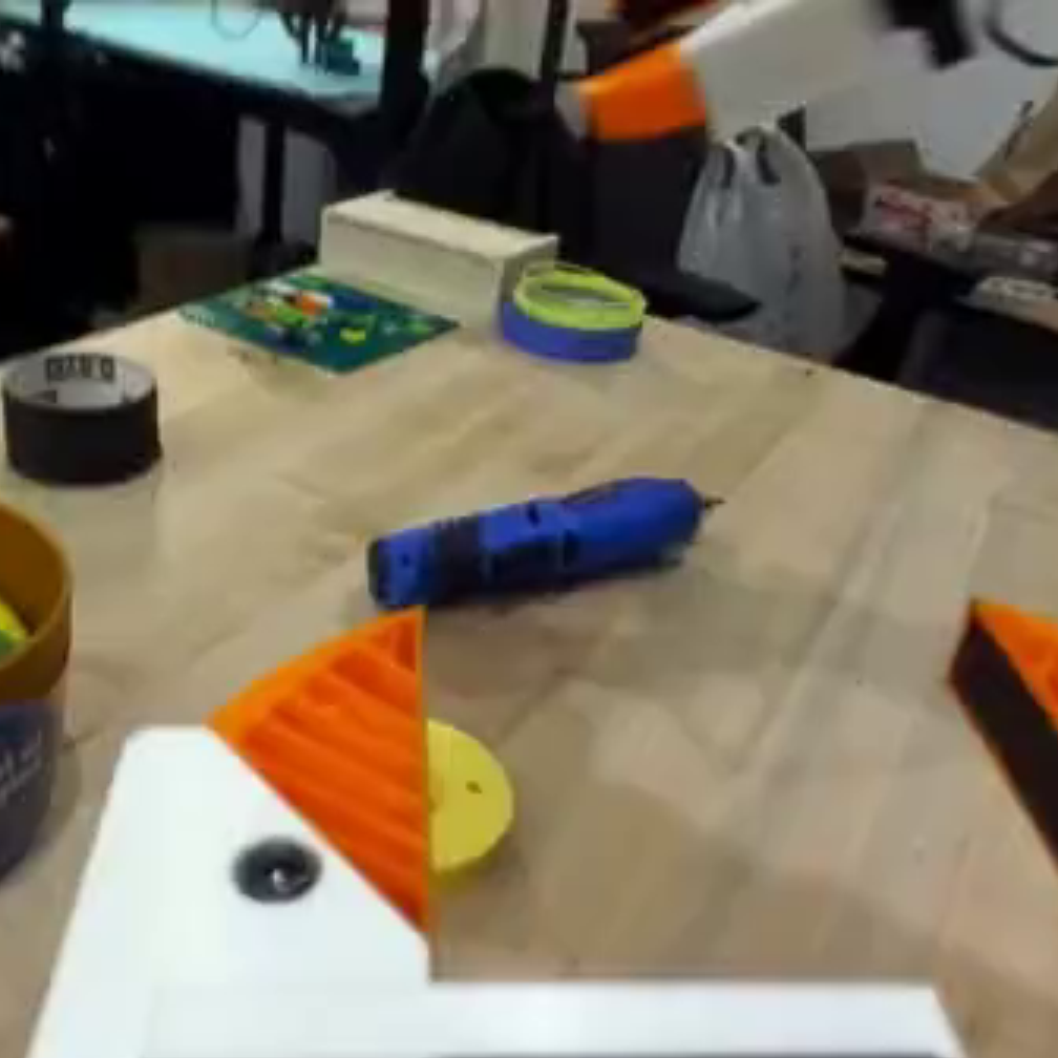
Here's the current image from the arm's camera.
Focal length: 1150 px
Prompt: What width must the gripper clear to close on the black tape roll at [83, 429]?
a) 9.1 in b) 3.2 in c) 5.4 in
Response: b

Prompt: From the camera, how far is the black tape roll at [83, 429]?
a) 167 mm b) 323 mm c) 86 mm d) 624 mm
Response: d

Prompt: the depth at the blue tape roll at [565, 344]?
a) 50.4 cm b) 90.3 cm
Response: b

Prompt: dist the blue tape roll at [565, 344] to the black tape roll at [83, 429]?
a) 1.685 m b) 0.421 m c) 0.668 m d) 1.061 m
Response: b

